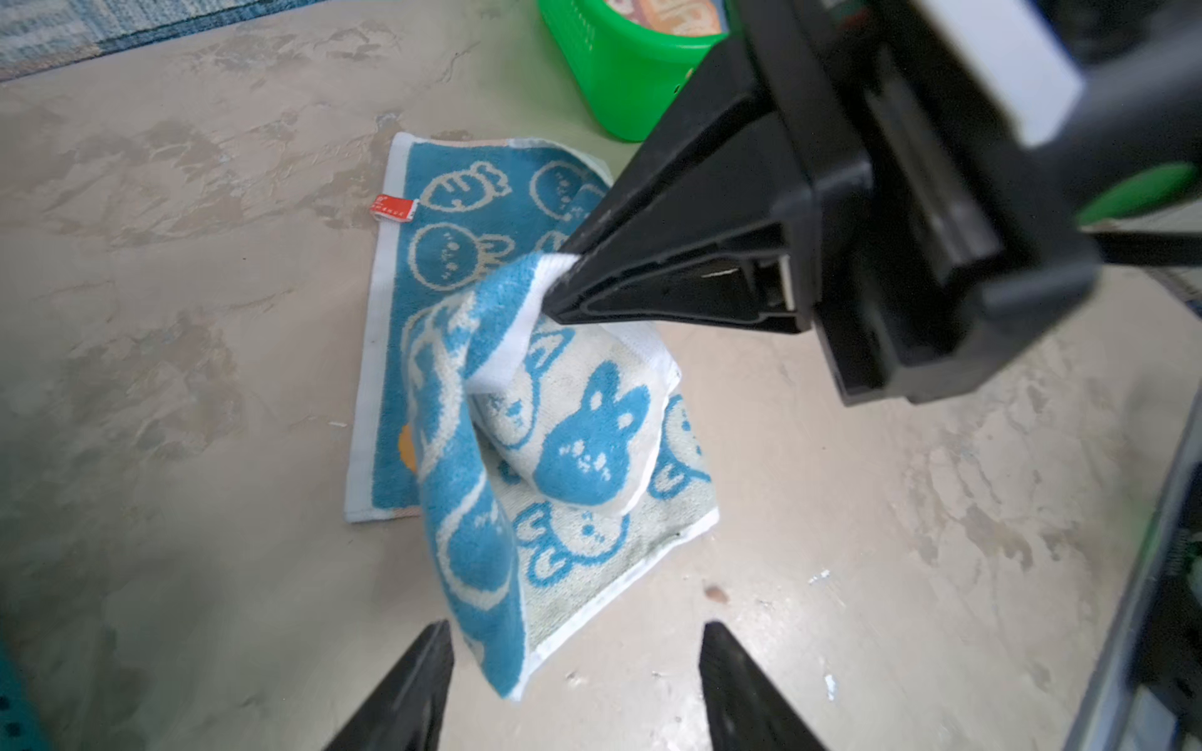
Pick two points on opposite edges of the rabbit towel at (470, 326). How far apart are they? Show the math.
True size ≈ 33.3 cm
Edge pixels: (401, 134), (578, 627)
Size in pixels = √((578 − 401)² + (627 − 134)²) = 524 px
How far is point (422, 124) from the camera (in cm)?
32.9
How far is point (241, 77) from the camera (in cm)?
31.8
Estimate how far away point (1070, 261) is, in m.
0.058
